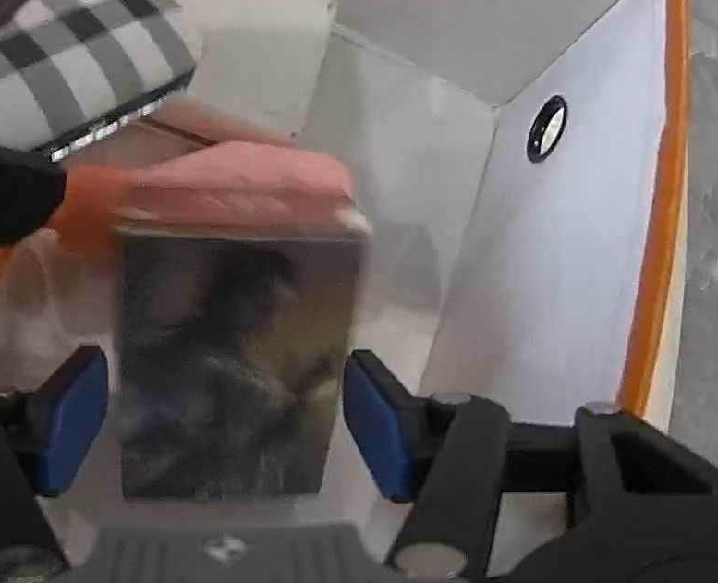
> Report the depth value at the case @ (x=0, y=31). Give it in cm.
I'd estimate 10.8cm.
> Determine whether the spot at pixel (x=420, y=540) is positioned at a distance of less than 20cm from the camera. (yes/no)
Yes
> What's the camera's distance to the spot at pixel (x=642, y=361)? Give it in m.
0.126m, roughly.
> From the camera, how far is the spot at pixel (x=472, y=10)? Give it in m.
Around 0.213m.
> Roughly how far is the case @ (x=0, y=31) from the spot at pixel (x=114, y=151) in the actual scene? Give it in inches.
Around 3.6in.
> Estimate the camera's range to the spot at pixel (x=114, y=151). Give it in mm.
It's roughly 199mm from the lens.
